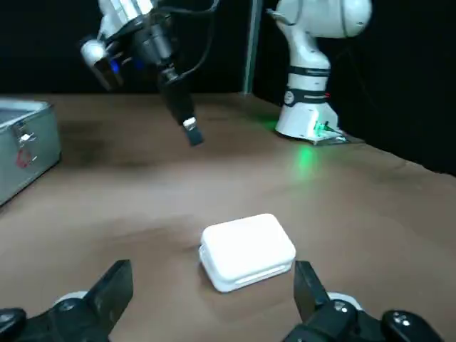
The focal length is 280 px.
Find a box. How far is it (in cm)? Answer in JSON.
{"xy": [247, 251], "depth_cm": 32.7}
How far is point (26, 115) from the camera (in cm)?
47.0
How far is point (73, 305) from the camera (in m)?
0.097
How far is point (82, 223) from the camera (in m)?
0.411
